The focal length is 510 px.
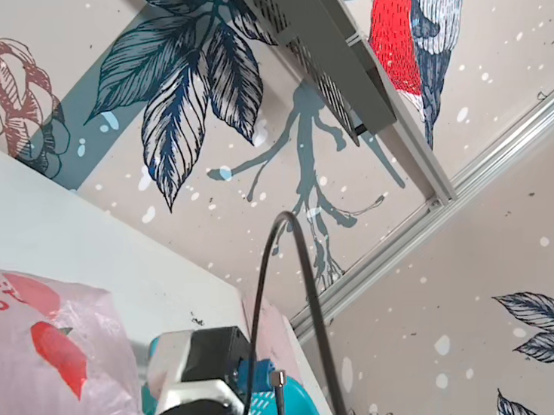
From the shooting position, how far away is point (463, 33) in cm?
82.8

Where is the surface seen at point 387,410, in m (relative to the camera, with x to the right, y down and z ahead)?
(0.209, 0.358, 0.922)

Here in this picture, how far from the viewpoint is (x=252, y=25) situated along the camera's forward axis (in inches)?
27.56

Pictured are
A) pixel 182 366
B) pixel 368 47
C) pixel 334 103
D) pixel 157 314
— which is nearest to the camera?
pixel 182 366

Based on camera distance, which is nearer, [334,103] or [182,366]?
[182,366]

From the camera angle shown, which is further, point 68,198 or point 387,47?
point 387,47

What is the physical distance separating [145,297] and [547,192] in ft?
2.379

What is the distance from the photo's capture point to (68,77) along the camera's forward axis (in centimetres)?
64.5

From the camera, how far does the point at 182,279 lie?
792 millimetres

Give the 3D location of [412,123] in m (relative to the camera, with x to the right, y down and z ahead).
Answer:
(0.229, -0.128, 0.847)

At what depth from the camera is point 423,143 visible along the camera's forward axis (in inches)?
34.49

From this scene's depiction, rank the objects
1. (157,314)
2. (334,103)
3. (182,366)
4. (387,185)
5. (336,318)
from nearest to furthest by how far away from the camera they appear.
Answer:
(182,366) < (334,103) < (157,314) < (387,185) < (336,318)

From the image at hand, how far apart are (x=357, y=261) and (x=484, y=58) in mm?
439

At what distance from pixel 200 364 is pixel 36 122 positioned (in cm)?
51.6

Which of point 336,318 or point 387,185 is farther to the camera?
point 336,318

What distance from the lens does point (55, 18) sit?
1.979 feet

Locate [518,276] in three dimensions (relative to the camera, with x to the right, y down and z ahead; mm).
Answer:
(432, 115, 877)

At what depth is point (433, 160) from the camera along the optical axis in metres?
0.908

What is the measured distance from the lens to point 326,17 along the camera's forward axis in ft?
1.734

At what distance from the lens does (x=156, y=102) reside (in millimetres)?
708

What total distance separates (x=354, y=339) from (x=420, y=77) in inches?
19.62

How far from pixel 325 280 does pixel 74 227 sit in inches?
22.30

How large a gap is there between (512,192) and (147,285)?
2.265 feet
